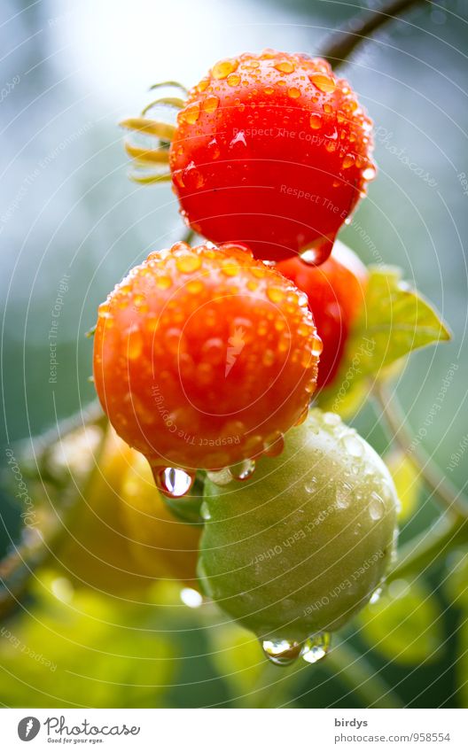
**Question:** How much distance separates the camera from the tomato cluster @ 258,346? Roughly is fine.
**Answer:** The camera is 5 inches from the tomato cluster @ 258,346.

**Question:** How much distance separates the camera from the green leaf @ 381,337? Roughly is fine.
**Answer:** The camera is 6 inches from the green leaf @ 381,337.

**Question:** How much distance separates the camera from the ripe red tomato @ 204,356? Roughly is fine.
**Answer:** The camera is 5 inches from the ripe red tomato @ 204,356.

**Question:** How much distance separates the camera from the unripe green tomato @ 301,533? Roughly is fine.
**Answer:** The camera is 5 inches from the unripe green tomato @ 301,533.

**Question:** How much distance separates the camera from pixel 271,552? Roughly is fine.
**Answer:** The camera is 5 inches from pixel 271,552.

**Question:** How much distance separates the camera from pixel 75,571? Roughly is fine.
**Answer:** The camera is 7 inches from pixel 75,571.

